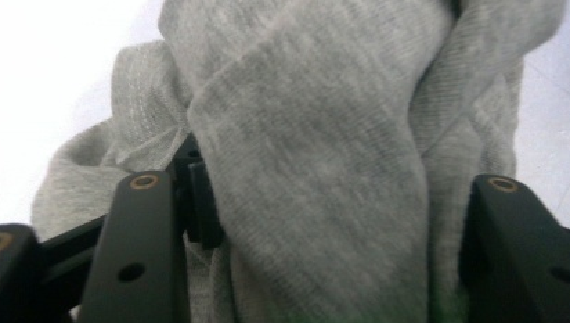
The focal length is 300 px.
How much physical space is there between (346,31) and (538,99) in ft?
0.632

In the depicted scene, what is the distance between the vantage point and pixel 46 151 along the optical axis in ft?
0.465

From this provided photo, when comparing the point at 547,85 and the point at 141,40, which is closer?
the point at 141,40

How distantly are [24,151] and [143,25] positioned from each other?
8.4cm

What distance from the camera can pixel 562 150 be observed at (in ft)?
0.567

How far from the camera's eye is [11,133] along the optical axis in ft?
0.464

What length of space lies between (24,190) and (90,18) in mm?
91

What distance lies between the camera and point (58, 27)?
0.500 ft

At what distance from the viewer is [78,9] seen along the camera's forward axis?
0.509ft

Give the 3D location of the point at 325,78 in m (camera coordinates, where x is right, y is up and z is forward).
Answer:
(0.006, 0.013, 0.047)

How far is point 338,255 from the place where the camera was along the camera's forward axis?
0.049 metres

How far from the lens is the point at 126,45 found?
0.508 feet

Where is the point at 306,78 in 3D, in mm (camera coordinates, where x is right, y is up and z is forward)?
(3, 13, 47)

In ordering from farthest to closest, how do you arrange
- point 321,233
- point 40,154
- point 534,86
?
point 534,86
point 40,154
point 321,233

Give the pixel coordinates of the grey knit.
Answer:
(318, 167)

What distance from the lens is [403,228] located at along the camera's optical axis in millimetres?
50

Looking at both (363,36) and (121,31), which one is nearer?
(363,36)
